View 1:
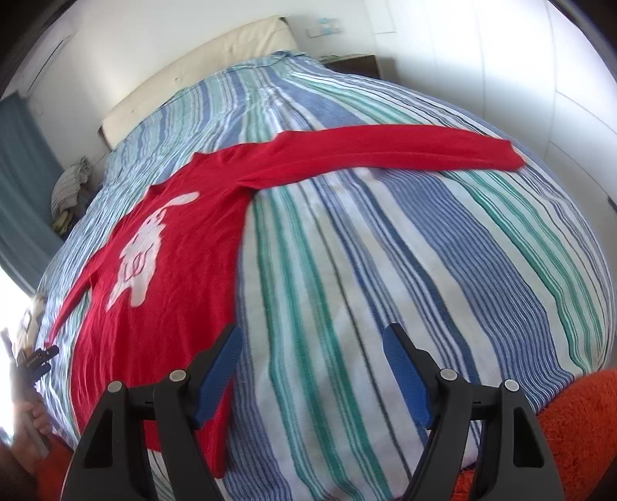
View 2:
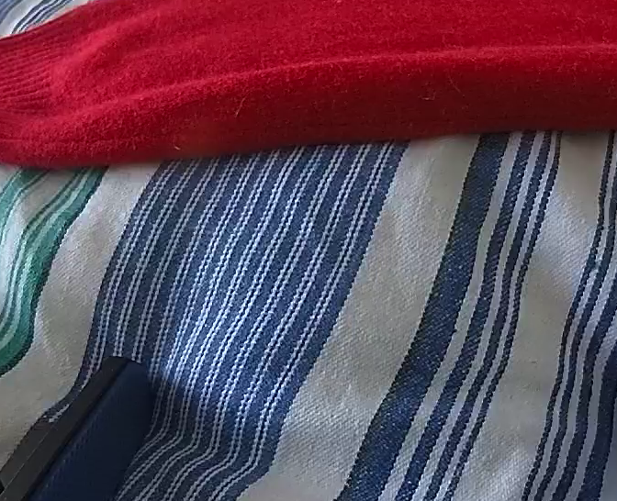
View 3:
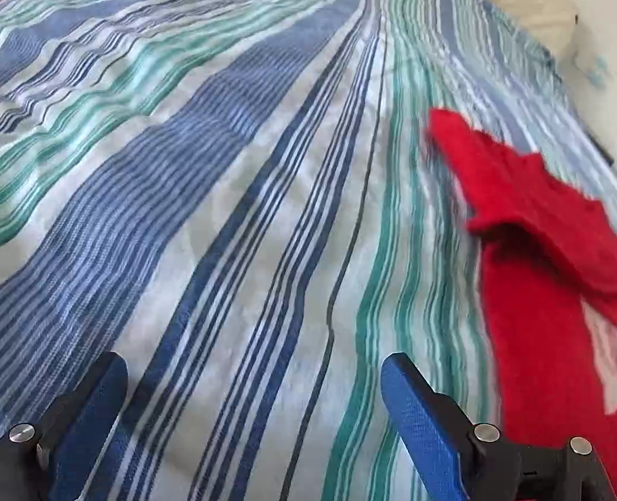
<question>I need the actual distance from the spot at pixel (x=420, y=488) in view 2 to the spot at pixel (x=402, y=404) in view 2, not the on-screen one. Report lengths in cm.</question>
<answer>Roughly 1.4 centimetres</answer>
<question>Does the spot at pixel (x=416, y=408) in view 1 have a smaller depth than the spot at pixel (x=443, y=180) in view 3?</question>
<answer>Yes</answer>
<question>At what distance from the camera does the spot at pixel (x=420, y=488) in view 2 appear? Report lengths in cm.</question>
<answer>Roughly 8.1 centimetres</answer>
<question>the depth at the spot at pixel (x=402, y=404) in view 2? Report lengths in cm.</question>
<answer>Roughly 8.8 centimetres</answer>
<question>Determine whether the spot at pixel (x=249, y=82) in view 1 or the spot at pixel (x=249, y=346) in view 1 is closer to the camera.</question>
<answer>The spot at pixel (x=249, y=346) in view 1</answer>
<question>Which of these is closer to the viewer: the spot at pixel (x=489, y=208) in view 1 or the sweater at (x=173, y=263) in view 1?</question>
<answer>The spot at pixel (x=489, y=208) in view 1</answer>
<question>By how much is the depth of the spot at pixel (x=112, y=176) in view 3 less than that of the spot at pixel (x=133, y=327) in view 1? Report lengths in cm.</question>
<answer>4.4 centimetres</answer>
